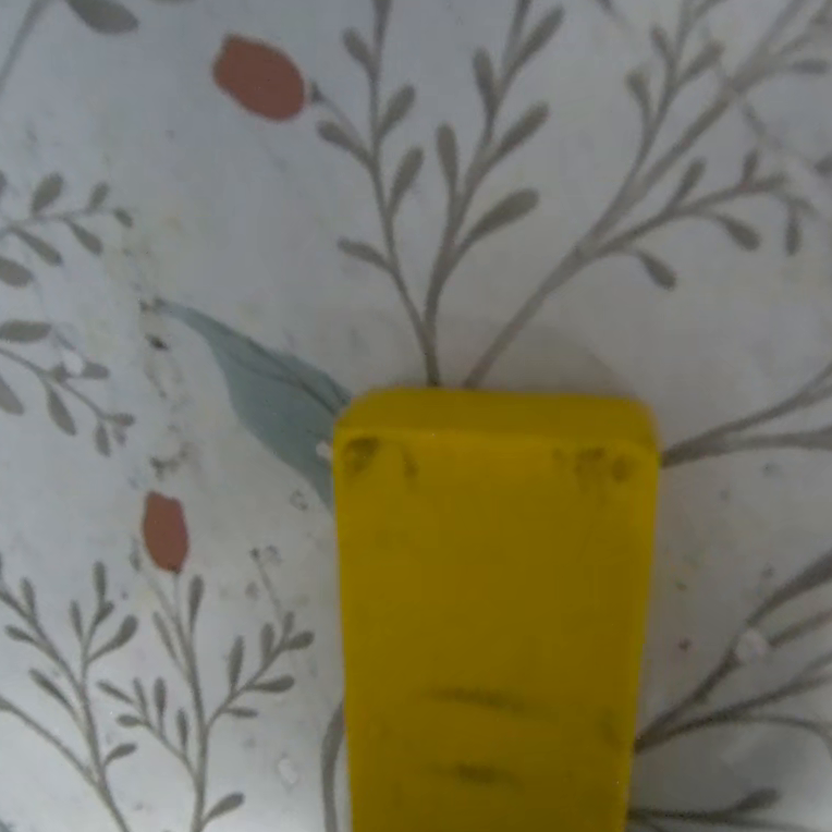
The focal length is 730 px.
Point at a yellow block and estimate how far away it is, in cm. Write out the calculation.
Location: (470, 806)
Edges: (349, 765), (629, 765)
Size in pixels = 629 − 349 = 280 px
Real size ≈ 3.0 cm
Distance from the camera = focal length × real size / size in pixels = 730 × 3.0 / 280 = 7.8 cm
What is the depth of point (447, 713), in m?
0.076
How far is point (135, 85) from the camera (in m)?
0.076
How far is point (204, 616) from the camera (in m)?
0.095
